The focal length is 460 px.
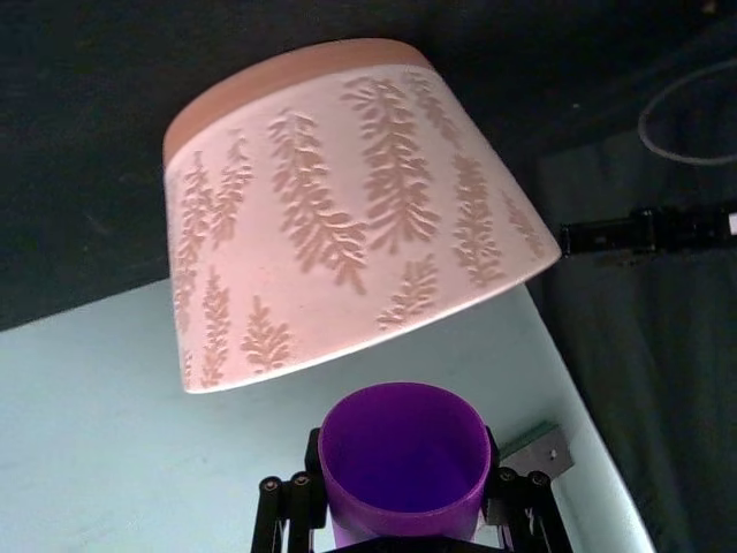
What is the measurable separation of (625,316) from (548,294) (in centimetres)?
13.8

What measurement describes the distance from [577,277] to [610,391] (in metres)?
0.227

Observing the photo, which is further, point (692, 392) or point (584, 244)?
point (692, 392)

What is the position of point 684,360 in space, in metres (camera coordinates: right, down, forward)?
(0.537, 0.140, 0.761)

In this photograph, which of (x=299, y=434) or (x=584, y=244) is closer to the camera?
(x=584, y=244)

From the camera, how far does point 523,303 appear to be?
3.030ft

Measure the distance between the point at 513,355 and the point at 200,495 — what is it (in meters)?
0.616

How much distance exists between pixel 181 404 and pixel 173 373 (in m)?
0.050

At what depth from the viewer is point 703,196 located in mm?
681

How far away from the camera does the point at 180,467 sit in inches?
27.48

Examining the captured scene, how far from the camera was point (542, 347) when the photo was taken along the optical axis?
93.0cm

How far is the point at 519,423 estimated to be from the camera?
2.947 ft

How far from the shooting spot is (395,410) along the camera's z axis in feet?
0.537

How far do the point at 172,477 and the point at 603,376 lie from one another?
771 millimetres

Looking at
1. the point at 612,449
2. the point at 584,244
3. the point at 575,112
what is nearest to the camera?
the point at 584,244

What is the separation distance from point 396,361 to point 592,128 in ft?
1.630

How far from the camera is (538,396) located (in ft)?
3.006

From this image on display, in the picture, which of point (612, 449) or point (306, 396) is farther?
point (612, 449)

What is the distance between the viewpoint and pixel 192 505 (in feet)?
2.290

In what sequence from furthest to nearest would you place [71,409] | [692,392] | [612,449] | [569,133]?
[612,449] > [692,392] > [71,409] > [569,133]

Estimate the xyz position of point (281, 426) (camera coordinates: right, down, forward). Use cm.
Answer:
(-14.3, 24.9, 75.1)

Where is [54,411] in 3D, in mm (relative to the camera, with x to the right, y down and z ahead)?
(-457, 197, 656)

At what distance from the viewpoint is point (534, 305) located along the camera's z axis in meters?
0.840
